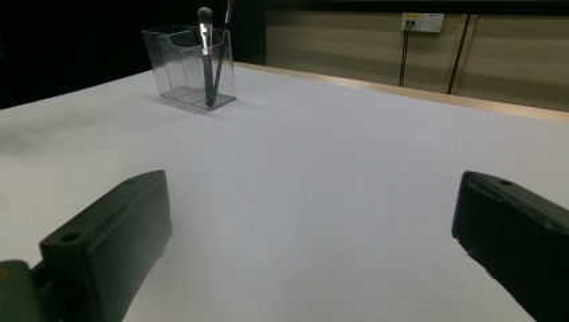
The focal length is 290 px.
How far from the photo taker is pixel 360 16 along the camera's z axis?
4.591 feet

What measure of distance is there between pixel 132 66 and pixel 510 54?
56.29 inches

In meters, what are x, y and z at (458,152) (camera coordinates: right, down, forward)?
(0.178, -0.009, 0.296)

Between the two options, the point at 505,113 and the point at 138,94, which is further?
the point at 138,94

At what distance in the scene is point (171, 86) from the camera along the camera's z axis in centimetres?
44.6

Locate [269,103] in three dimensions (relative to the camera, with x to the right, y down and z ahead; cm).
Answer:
(-2.2, -8.4, 43.1)

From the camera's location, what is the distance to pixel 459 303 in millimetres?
162

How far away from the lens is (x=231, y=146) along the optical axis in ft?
1.076

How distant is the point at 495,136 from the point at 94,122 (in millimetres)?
504

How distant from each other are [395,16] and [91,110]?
1.327 meters

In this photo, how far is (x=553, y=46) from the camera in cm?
110.9

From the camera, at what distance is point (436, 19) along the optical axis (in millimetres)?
1241

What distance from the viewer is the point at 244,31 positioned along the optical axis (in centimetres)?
128.0

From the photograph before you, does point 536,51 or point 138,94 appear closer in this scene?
point 138,94

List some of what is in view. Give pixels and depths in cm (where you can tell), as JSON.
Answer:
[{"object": "clear organizer", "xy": [191, 66]}, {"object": "white table", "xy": [322, 167], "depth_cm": 28.5}, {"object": "wall socket", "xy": [423, 22], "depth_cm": 127.0}, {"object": "makeup brush", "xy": [207, 51], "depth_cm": 38.4}]

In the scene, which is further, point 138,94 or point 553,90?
point 553,90

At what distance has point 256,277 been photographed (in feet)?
0.606

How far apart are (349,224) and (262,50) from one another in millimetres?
1349
